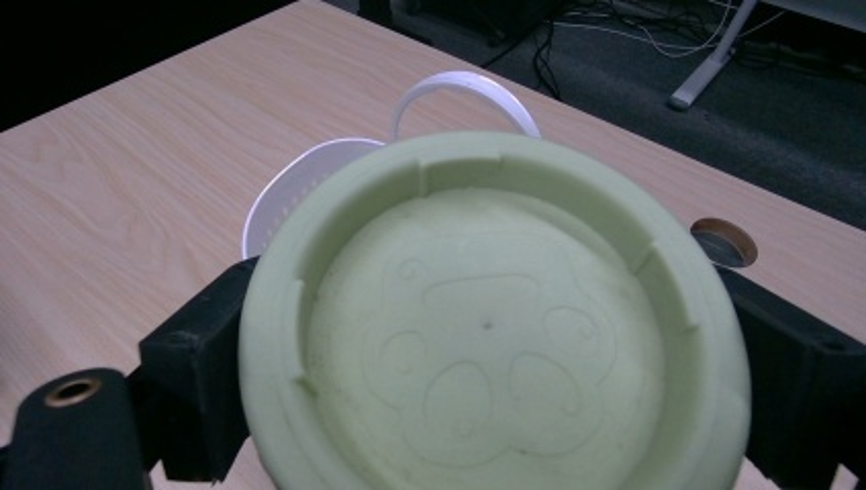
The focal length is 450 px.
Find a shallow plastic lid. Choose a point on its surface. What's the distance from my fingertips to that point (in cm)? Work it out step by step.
Where the fingertips would meet: at (467, 270), depth ≈ 11.2 cm
Shallow plastic lid: at (491, 341), depth ≈ 7.1 cm
Forward = object depth - fingertip depth = 7.1 - 11.2 = -4.1 cm
Right of the fingertips ≈ 0.1 cm
Down from the fingertips ≈ 0.9 cm
Distance = sqrt(forward^2 + right^2 + down^2) = sqrt((-4.1)^2 + 0.1^2 + 0.9^2) = 4.2 cm
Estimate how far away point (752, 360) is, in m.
0.07
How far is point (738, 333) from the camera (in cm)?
6.6
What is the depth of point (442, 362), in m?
0.07
